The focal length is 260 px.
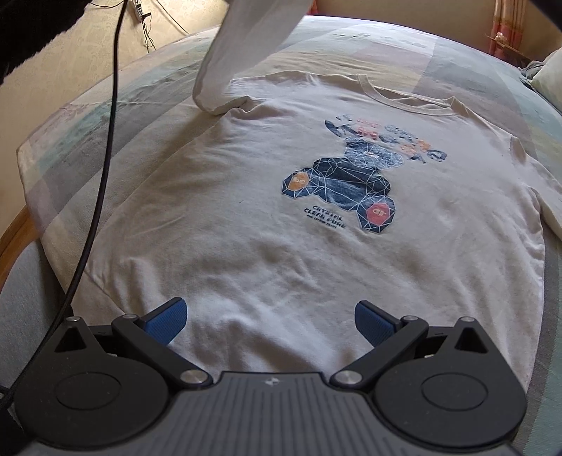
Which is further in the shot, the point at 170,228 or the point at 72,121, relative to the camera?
the point at 72,121

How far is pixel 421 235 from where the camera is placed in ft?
0.611

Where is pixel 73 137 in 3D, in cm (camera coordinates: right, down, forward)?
(-48.1, -24.9, 45.9)

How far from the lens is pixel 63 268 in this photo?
0.231 m

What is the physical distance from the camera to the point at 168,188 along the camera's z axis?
262 mm

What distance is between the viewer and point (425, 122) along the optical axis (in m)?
0.279

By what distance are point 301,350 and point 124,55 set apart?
80.21 inches

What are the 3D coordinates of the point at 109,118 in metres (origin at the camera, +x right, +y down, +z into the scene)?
(-0.362, -0.272, 0.455)

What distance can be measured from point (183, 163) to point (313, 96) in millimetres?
218

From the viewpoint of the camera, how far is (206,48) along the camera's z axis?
0.677 meters

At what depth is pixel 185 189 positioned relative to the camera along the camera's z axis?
25.8 centimetres

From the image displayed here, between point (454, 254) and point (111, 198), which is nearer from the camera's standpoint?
point (454, 254)

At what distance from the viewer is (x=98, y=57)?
3.622 ft

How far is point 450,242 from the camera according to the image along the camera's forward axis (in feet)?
0.585

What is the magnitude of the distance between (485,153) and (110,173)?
507 millimetres

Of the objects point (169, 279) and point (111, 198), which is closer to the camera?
point (169, 279)

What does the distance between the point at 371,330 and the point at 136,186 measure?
0.291 metres

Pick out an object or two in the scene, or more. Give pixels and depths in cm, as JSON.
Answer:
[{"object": "white T-shirt", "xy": [245, 218], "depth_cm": 22.1}, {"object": "bed", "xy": [456, 52], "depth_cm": 56.3}]
